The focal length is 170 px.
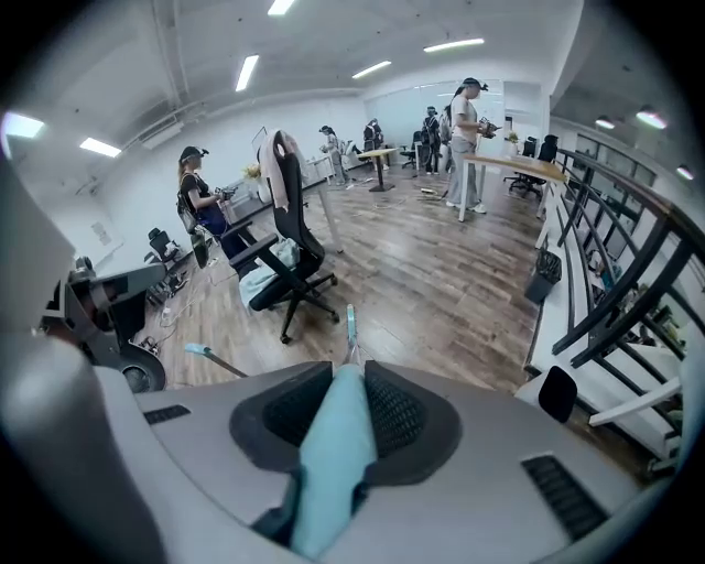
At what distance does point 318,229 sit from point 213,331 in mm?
1873

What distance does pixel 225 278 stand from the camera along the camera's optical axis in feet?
6.809

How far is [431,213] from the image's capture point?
79.04 inches

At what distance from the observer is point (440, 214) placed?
1939 mm

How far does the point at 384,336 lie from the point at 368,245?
1.068m

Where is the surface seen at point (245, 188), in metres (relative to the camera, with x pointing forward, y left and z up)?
(1.634, 1.261, 1.105)

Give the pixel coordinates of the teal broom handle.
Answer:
[336, 462]

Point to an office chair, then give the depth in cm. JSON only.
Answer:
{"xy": [282, 274], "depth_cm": 80.3}

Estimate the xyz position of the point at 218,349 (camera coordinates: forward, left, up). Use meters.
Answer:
(1.214, 1.202, -0.618)

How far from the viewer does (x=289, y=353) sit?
1078 millimetres

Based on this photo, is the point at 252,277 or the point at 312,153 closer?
the point at 252,277

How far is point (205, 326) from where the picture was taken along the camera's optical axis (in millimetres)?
1469

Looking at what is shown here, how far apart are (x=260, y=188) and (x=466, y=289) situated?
5.742 feet

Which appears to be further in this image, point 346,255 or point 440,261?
point 346,255

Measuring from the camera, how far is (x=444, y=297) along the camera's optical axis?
3.628 feet

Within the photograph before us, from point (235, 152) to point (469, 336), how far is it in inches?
212.55

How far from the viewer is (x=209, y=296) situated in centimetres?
185.7

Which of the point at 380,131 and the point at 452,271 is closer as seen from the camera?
the point at 452,271

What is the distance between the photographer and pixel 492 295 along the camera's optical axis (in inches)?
39.38
